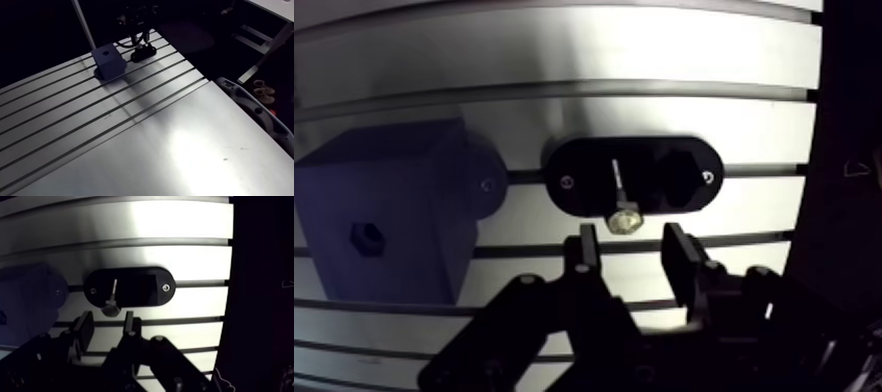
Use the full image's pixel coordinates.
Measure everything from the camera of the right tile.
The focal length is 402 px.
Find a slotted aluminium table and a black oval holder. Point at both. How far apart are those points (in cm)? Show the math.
Slotted aluminium table: pixel (538, 48), depth ~ 20.0 cm
Black oval holder: pixel (678, 177), depth ~ 19.6 cm
Gap across the image ~ 9.9 cm
Depth gap = 20.0 - 19.6 = 0.4 cm
Total distance = sqrt(gap across the image**2 + depth gap**2) = sqrt(9.9**2 + 0.4**2) = 9.9 cm
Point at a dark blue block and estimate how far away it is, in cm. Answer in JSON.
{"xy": [401, 177], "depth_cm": 15.6}
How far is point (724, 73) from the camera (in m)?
0.205
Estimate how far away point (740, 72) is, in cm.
20.4
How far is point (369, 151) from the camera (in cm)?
16.7
